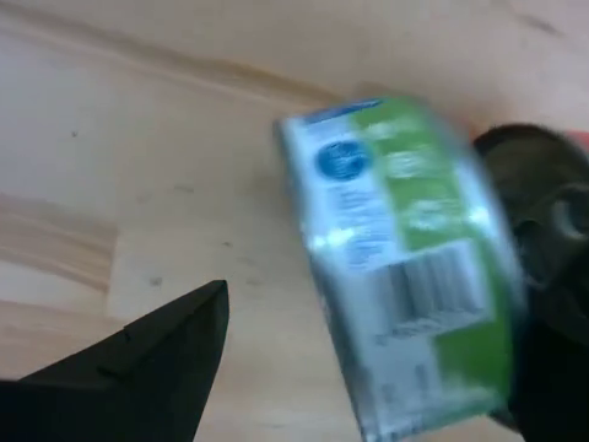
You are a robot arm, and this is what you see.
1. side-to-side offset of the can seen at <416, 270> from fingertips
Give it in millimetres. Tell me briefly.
Roughly 8 millimeters to the right.
